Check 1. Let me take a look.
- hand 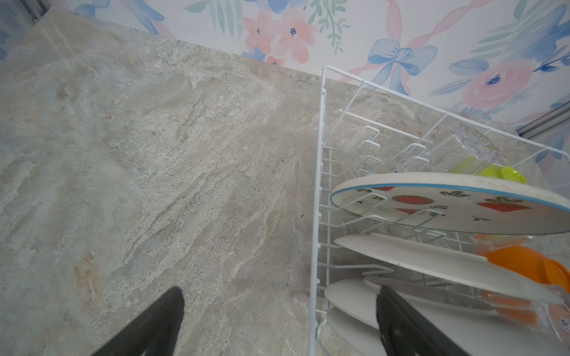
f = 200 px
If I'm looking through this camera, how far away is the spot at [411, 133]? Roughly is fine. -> about 45 centimetres
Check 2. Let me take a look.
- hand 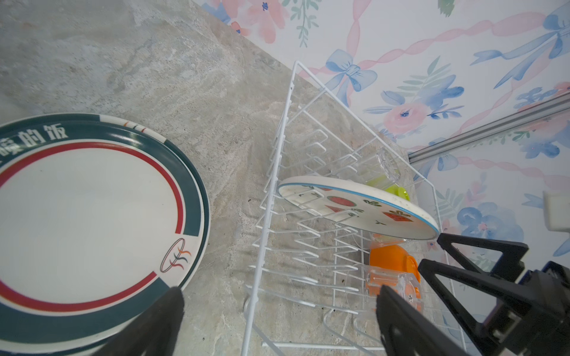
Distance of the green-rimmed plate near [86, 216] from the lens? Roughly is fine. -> about 19 centimetres
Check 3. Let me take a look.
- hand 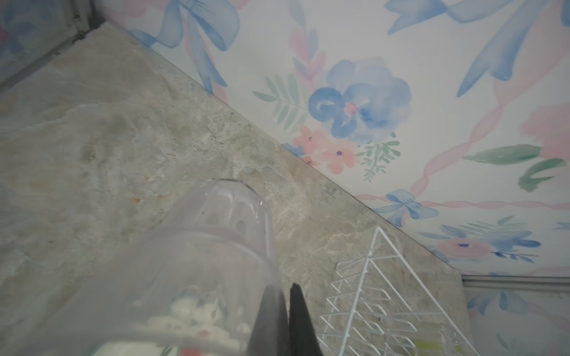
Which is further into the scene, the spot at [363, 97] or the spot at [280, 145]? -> the spot at [280, 145]
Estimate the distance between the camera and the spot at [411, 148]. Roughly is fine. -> about 36 centimetres
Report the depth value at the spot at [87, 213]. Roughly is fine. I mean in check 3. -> about 22 centimetres
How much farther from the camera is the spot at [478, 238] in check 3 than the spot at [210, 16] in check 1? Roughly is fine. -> 15 centimetres
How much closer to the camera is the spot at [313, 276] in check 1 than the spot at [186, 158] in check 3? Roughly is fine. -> 14 centimetres
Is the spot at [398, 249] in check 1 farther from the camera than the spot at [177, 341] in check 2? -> nope
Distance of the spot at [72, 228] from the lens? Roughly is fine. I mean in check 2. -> about 18 centimetres
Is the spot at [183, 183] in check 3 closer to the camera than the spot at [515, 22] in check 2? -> yep
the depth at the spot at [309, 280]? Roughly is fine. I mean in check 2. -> about 32 centimetres
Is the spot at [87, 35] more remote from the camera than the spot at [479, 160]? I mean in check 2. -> nope
